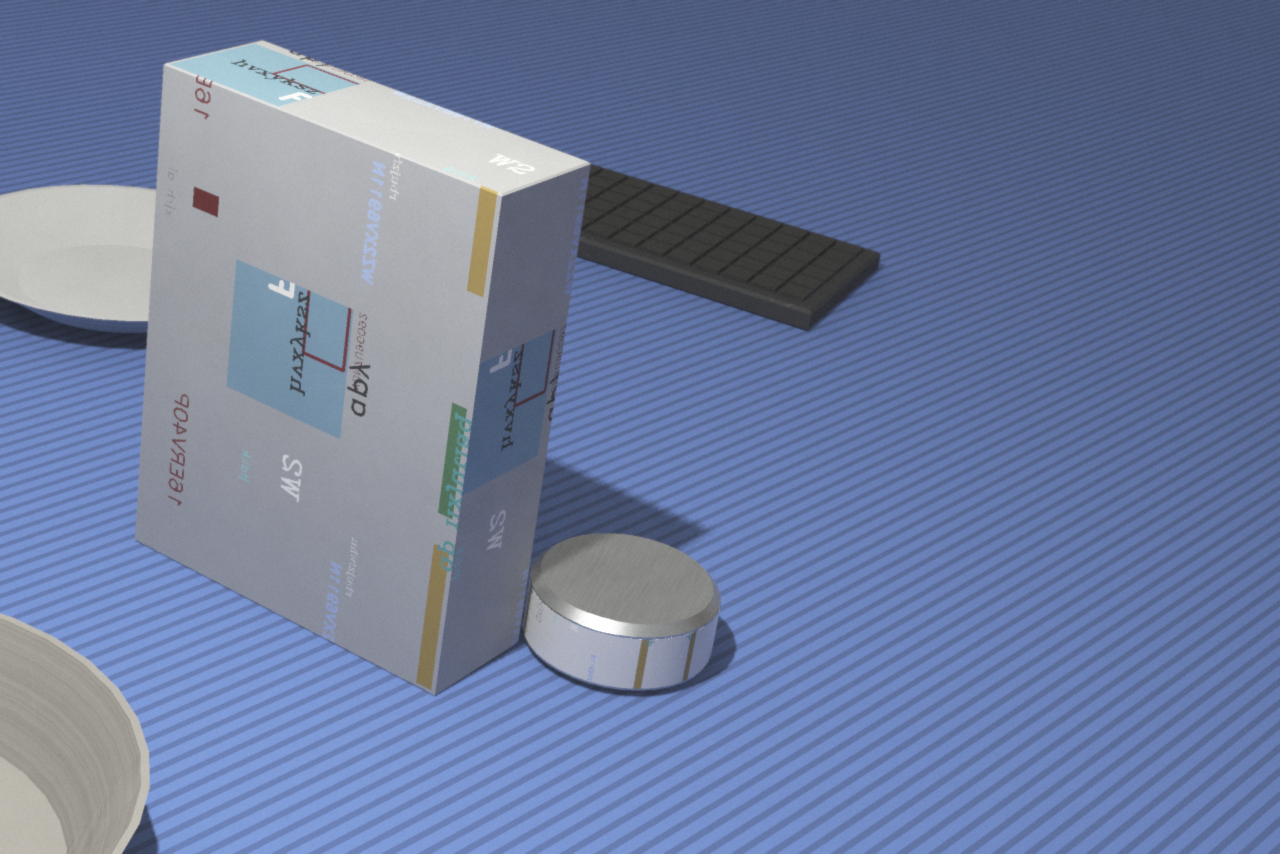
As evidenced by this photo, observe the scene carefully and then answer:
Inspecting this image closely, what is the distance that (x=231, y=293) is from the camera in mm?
926

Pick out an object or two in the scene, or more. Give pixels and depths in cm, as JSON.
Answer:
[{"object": "box", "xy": [353, 354], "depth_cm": 89.8}]

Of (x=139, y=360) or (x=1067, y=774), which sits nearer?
(x=1067, y=774)

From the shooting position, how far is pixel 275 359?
92.3 centimetres

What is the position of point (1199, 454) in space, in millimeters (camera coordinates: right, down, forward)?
(321, 16, 1270)

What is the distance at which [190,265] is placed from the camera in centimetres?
93.4

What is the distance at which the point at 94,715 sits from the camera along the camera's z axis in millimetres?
824

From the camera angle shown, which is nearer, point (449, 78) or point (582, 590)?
point (582, 590)

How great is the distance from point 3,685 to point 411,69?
91.0 centimetres

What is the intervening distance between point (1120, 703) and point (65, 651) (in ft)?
1.547

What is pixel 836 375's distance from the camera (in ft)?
4.236

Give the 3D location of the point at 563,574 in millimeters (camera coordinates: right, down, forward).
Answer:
(-33, 64, 969)

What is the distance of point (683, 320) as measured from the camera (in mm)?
1329

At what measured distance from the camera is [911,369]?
4.317ft

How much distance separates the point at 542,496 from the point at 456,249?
0.273 metres

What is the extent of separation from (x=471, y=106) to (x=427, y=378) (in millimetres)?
773

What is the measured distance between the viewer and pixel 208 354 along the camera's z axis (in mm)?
944
